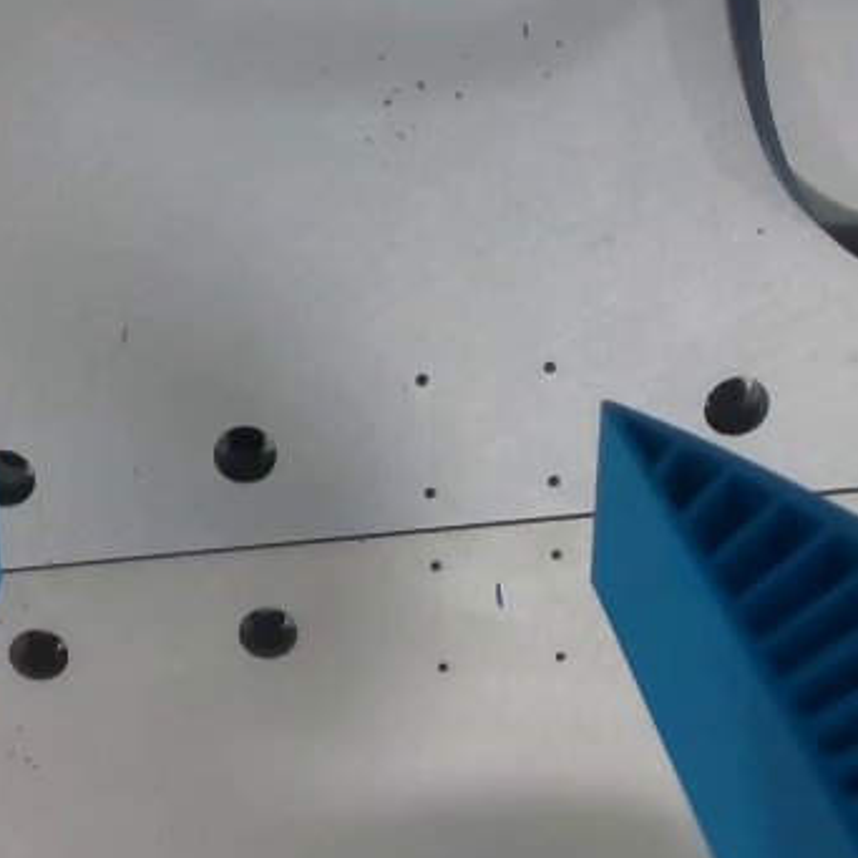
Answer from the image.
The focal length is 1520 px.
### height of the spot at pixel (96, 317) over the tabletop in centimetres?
0.0 cm

